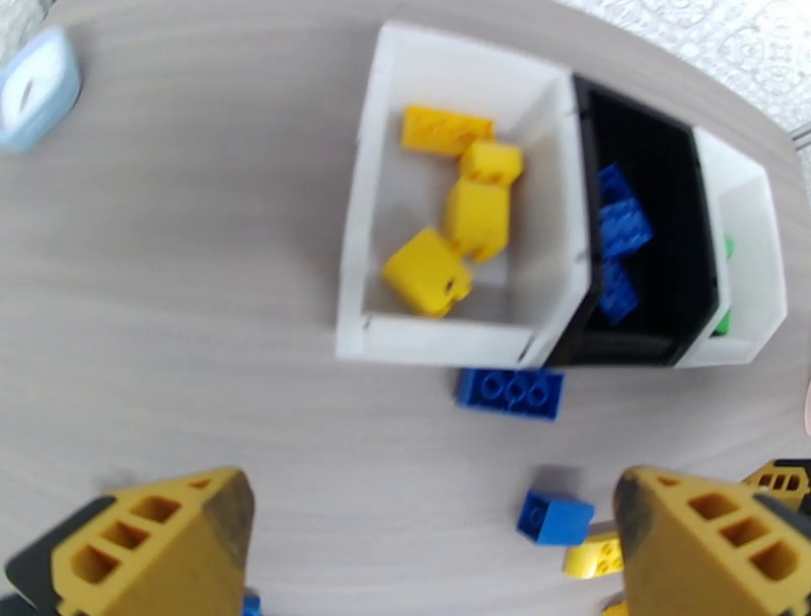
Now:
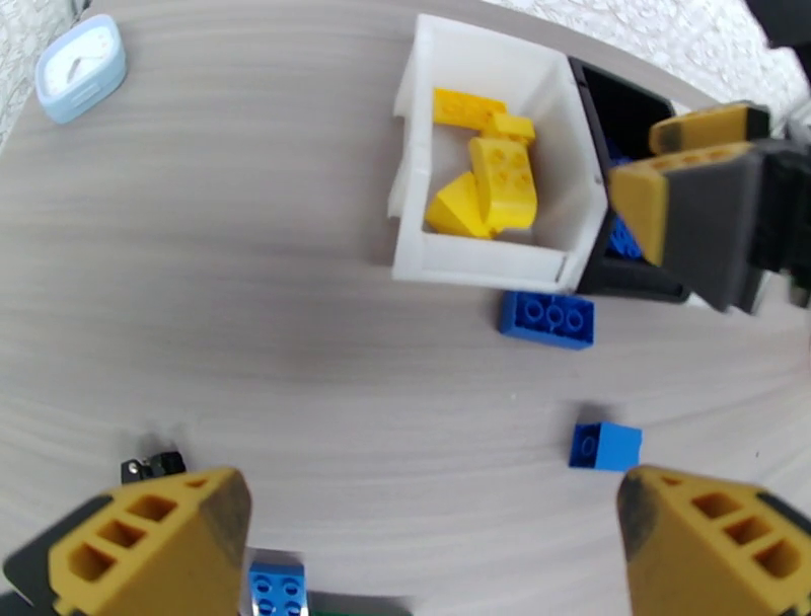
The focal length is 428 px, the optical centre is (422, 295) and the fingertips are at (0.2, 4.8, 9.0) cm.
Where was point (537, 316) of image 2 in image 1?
[495, 392]
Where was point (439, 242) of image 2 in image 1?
[383, 328]
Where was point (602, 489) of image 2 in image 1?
[546, 561]
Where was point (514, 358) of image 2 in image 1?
[469, 430]
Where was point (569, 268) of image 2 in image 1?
[536, 347]
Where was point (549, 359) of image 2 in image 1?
[508, 429]
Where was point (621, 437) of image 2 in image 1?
[570, 513]
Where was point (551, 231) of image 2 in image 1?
[524, 297]
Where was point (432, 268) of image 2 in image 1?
[377, 351]
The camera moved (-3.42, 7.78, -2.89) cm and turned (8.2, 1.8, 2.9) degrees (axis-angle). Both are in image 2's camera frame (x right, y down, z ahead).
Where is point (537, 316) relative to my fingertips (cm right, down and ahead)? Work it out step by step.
Match in image 1: (495, 392)
Lens distortion: small
Without the rotation = (495, 392) rotated by (-8.2, -1.8, -2.9) degrees = (491, 455)
Parallax in y = 455 − 316 = 139 px
Pixels from centre = 455 − 295 = 160 px
Depth = (focal length × move down − pixels from centre × move ahead) / parallax = (428 × 7.78 − 160 × (-2.89)) / 139 = (3329.84 − (-462.4)) / 139 = 3792.24 / 139 = 27.3 cm
Right of the camera ≈ 7.6 cm
Down from the camera ≈ 1.4 cm
Offset = (right, down, depth) − fingertips = (7.6, 1.4, 27.3) − (0.2, 4.8, 9.0) = (7.4, -3.4, 18.3) cm
Would closing now pinch that exact spot? no
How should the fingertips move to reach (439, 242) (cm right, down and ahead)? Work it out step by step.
Match in image 1: (383, 328)
Lens distortion: small
Without the rotation = (383, 328) rotated by (-8.2, -1.8, -2.9) degrees = (372, 393)
Parallax in y = 393 − 242 = 151 px
Pixels from centre = 393 − 295 = 98 px
Depth = (focal length × move down − pixels from centre × move ahead) / parallax = (428 × 7.78 − 98 × (-2.89)) / 151 = (3329.84 − (-283.22)) / 151 = 3613.06 / 151 = 23.9 cm
Right of the camera = (x − centre x) × depth / focal length = (439 − 422) × 23.9 / 428 = 0.9 cm
Down from the camera = (y − centre y) × depth / focal length = (242 − 295) × 23.9 / 428 = -3.0 cm
Offset = (right, down, depth) − fingertips = (0.9, -3.0, 23.9) − (0.2, 4.8, 9.0) = (0.7, -7.8, 14.9) cm
Would closing now pinch that exact spot? no
